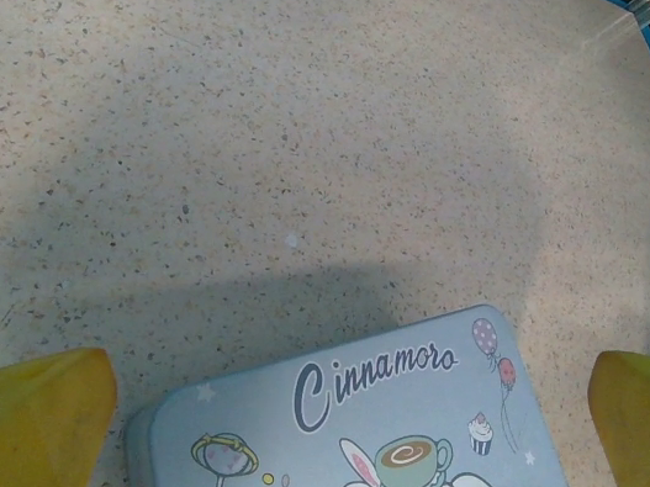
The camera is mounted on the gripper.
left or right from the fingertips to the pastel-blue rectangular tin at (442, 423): right
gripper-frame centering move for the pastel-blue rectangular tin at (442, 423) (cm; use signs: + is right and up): (4, -10)
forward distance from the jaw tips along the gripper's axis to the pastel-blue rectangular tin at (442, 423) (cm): 7
